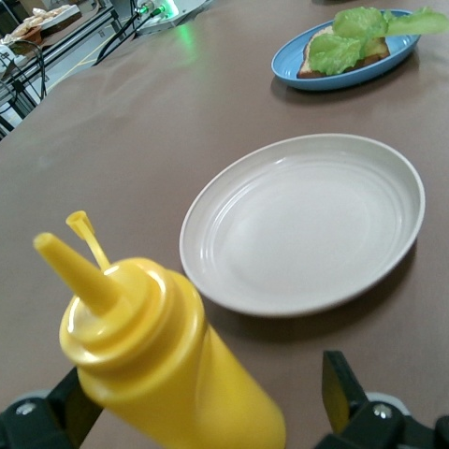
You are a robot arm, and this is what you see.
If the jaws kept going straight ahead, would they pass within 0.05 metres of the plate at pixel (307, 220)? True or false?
False
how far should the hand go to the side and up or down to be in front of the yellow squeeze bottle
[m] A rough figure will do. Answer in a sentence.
Aiming the tool tip at the yellow squeeze bottle without moving forward requires 0.02 metres to the left and 0.03 metres up.
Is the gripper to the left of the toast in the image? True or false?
True
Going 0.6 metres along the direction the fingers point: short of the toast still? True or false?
False
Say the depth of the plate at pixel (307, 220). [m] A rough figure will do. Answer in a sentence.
The range from the camera to the plate at pixel (307, 220) is 0.31 metres.
